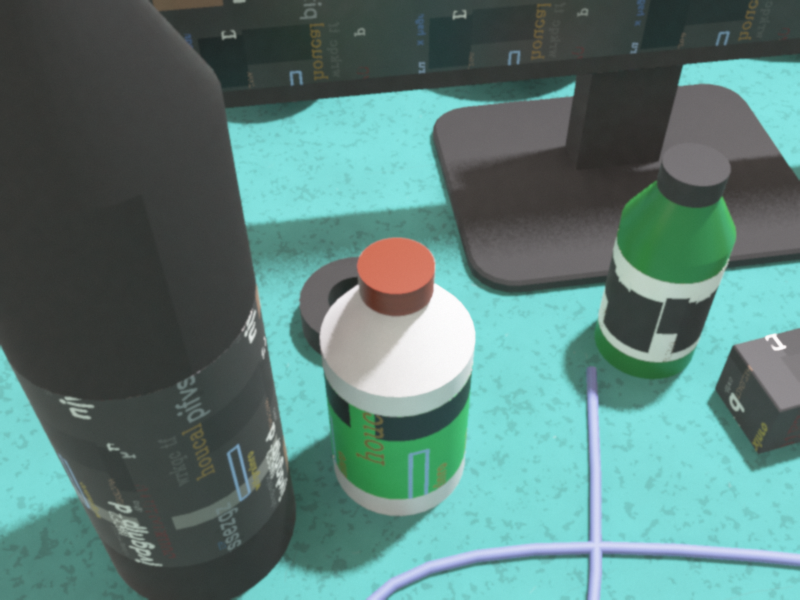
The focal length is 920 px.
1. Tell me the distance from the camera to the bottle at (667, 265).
Approx. 42.7 centimeters.
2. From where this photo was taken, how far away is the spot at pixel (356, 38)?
Approx. 48.2 centimeters.
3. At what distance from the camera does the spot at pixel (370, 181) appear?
Approx. 59.7 centimeters.
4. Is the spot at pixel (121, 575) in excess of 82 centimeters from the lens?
No.
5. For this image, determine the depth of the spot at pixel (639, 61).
Approx. 52.1 centimeters.
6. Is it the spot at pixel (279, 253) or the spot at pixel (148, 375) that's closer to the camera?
The spot at pixel (148, 375).
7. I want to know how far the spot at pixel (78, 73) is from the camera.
Approx. 22.5 centimeters.
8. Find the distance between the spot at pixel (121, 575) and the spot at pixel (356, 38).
Approx. 28.7 centimeters.
